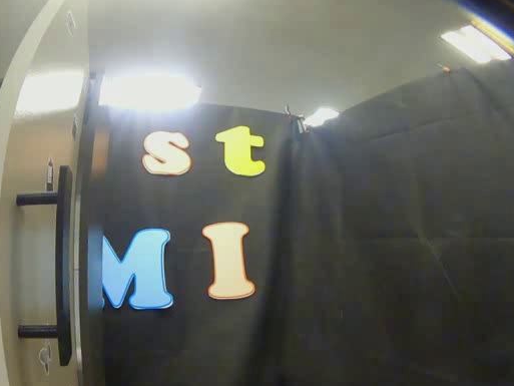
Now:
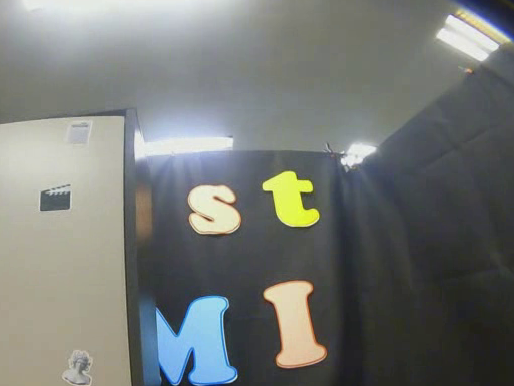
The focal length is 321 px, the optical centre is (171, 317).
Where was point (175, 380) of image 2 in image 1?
[117, 303]
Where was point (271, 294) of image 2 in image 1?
[209, 232]
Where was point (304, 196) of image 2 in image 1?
[254, 149]
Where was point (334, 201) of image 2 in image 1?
[282, 156]
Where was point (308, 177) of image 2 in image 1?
[261, 134]
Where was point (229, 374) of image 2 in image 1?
[166, 300]
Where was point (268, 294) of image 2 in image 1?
[207, 231]
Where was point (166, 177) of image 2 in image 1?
[126, 121]
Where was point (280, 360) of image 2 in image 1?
[212, 291]
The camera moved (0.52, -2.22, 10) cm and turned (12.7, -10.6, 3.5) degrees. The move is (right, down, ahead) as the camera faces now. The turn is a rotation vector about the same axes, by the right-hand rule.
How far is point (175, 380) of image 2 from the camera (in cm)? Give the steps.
Same point in image 1: (117, 303)
Lens distortion: too large to triangulate
Depth by eye ~ 90.9 cm
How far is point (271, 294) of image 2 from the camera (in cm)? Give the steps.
Same point in image 1: (209, 232)
Lens distortion: too large to triangulate
Depth by eye ~ 92.2 cm
